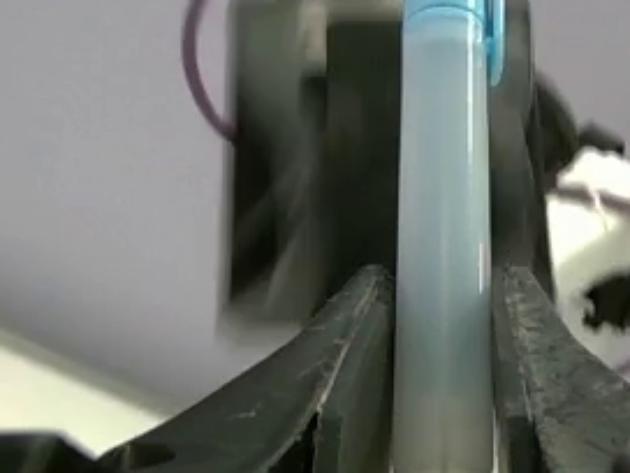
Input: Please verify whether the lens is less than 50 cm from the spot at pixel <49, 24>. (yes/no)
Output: no
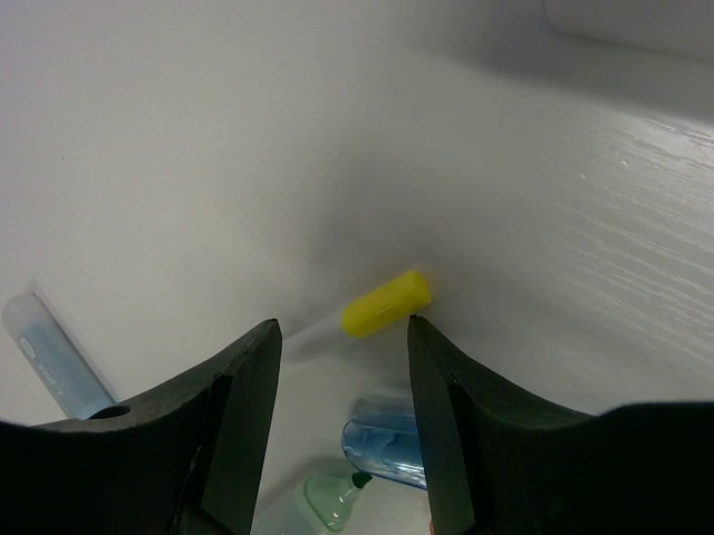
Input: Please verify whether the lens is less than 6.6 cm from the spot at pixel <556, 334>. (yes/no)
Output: no
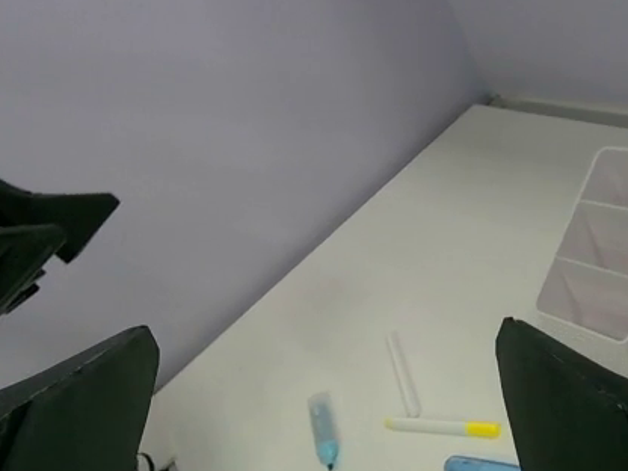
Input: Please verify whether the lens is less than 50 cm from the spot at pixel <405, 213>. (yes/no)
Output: no
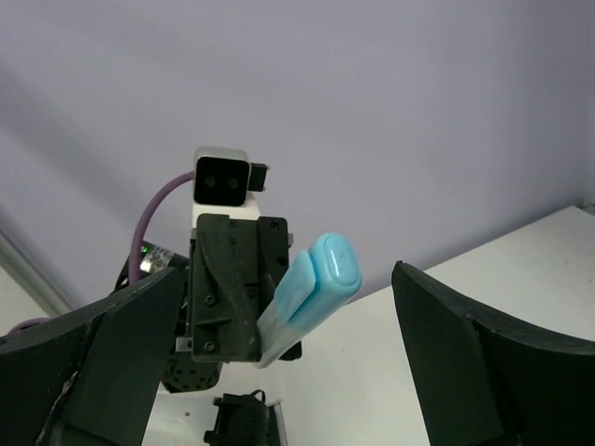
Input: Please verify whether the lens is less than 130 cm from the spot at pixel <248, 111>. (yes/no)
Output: yes
